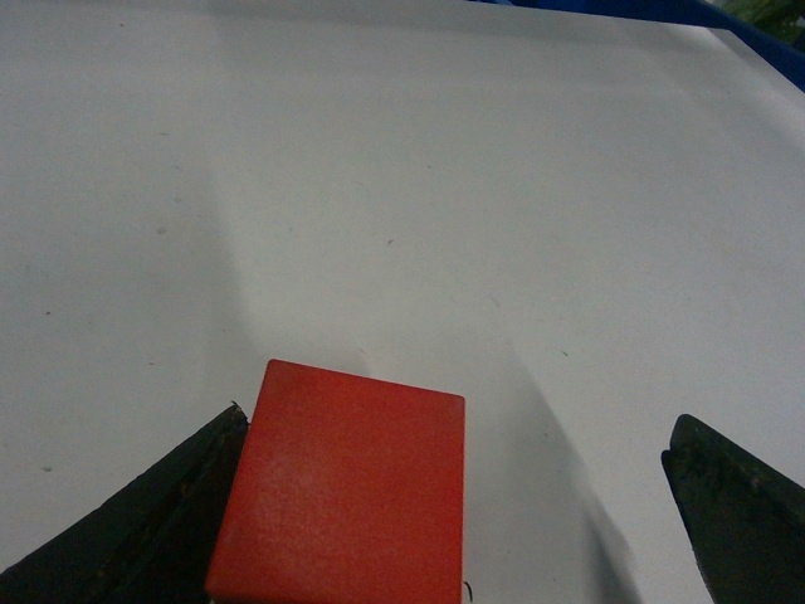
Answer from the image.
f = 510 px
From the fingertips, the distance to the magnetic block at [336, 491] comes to 3 centimeters.
